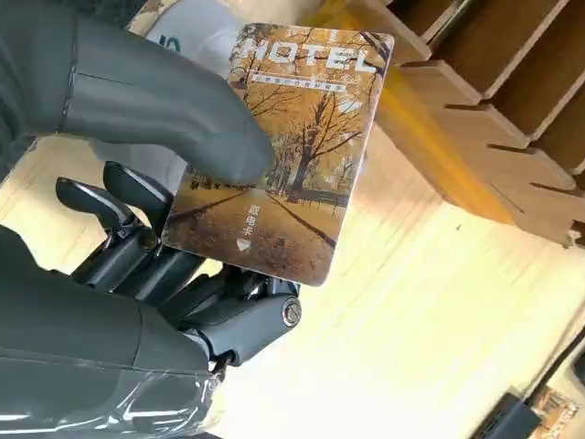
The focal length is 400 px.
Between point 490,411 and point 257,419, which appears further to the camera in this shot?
point 490,411

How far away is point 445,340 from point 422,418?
7.5cm

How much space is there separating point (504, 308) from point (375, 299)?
143 millimetres

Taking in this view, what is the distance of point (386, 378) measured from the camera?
1.011 feet

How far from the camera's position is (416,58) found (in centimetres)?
16.1

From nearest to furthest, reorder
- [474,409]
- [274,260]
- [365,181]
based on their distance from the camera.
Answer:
[274,260] → [365,181] → [474,409]

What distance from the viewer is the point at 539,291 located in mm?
359

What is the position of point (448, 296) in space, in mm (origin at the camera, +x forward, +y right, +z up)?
(315, 120, -60)

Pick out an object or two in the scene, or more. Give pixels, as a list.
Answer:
- card (280, 152)

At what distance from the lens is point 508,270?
1.103ft

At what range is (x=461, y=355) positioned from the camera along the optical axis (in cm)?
34.0

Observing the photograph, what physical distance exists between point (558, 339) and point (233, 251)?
0.393 m

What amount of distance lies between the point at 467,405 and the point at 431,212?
19.9 centimetres

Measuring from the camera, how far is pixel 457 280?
0.314m

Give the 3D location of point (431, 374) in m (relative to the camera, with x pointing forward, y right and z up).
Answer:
(0.331, 0.114, -0.127)

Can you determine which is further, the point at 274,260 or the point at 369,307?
the point at 369,307

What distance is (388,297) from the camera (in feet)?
0.927

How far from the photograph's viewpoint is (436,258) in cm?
29.8
